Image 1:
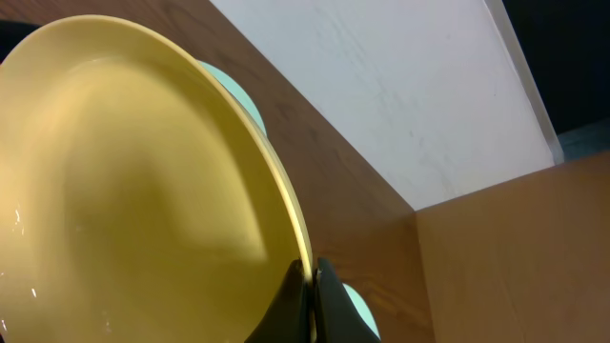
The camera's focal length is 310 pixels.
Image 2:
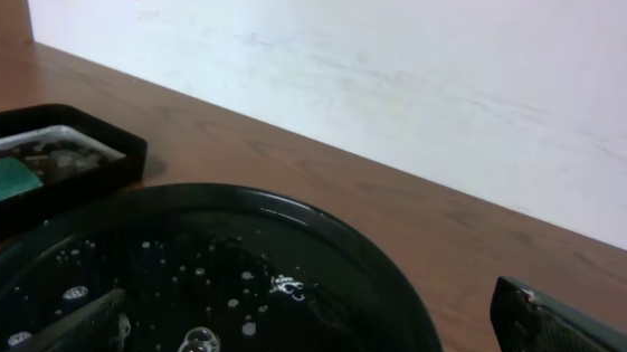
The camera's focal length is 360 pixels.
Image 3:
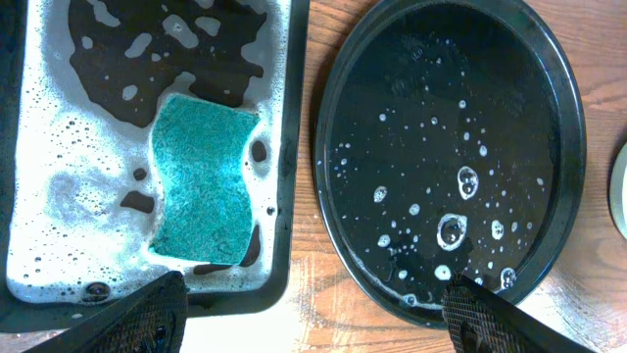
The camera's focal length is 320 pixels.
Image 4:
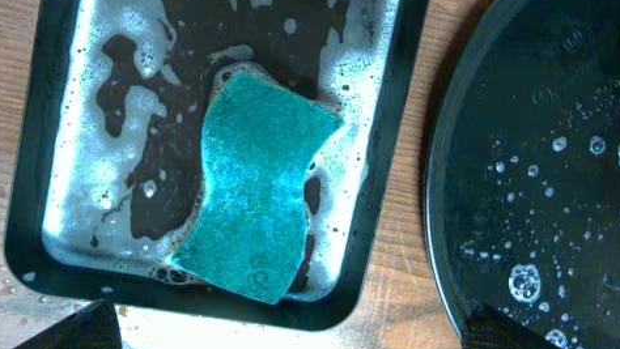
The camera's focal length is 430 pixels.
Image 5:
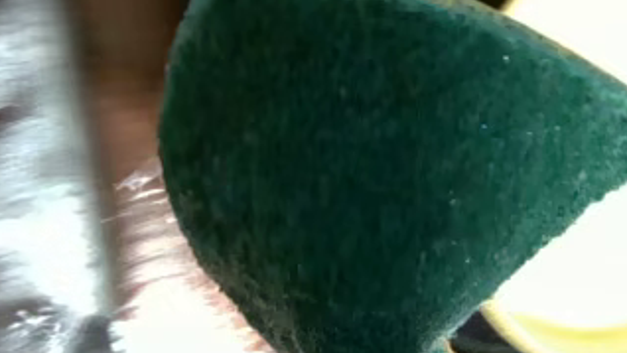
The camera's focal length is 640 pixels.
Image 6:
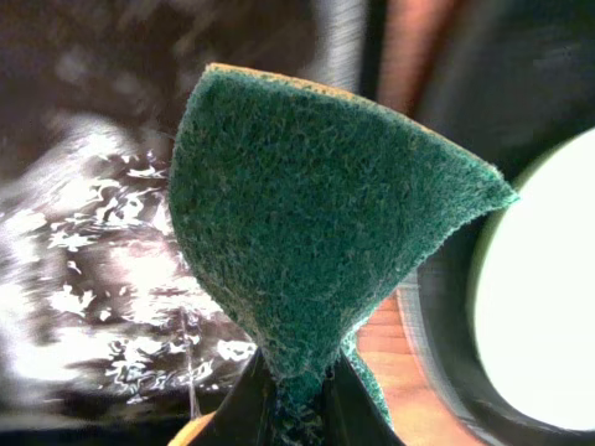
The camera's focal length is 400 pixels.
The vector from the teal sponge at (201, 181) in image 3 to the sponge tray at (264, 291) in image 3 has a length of 4.1 inches.
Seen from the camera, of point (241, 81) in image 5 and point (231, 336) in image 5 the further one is point (231, 336) in image 5.
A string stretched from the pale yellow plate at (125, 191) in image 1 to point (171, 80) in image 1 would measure 2.2 inches.
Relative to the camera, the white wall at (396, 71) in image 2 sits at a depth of 21.6 inches.
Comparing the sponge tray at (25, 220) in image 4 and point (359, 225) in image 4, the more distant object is point (359, 225) in image 4.
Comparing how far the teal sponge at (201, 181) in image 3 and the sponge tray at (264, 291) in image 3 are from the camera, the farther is the sponge tray.
